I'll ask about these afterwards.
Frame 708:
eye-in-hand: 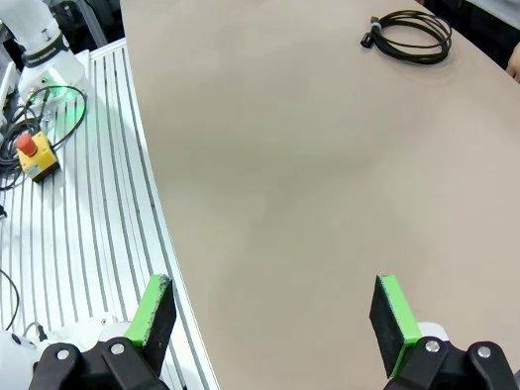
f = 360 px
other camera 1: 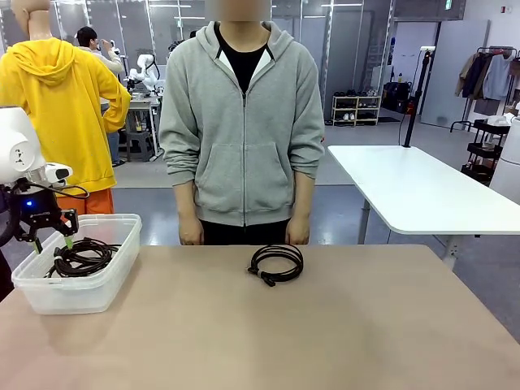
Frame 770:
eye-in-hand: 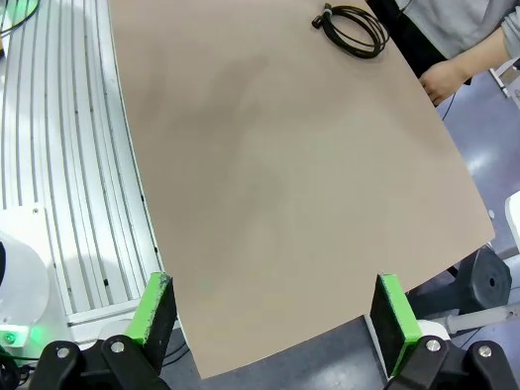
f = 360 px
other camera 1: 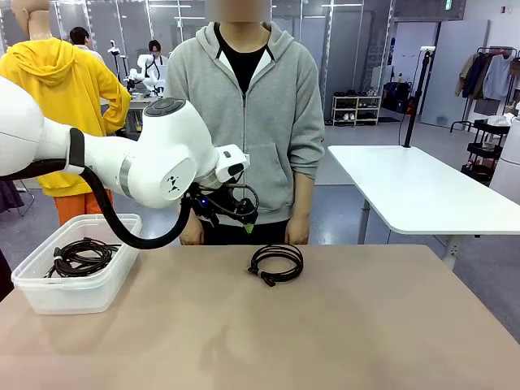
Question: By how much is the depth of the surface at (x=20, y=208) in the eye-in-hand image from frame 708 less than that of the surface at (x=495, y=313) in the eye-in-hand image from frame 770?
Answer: 16.2 centimetres

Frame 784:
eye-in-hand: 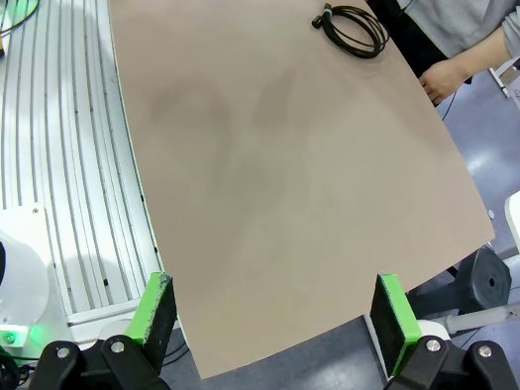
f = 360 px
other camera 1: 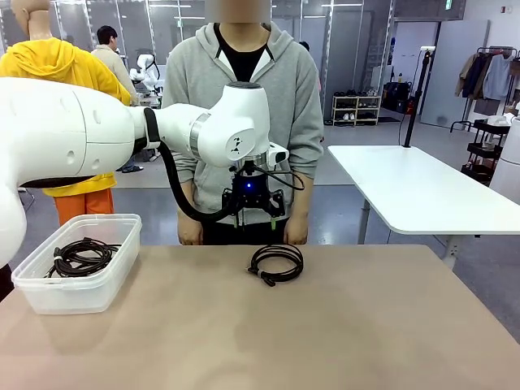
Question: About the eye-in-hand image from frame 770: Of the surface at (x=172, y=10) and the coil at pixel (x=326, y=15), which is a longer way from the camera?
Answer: the coil at pixel (x=326, y=15)

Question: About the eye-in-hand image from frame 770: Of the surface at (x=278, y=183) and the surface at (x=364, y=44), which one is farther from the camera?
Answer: the surface at (x=364, y=44)

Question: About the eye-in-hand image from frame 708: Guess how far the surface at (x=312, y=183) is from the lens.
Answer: about 42.1 centimetres

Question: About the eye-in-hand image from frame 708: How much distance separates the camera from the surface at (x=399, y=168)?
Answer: about 41.6 centimetres

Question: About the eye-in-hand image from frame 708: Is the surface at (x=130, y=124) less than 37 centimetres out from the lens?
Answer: nope

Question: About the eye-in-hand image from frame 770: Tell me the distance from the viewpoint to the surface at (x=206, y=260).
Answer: about 41.8 centimetres

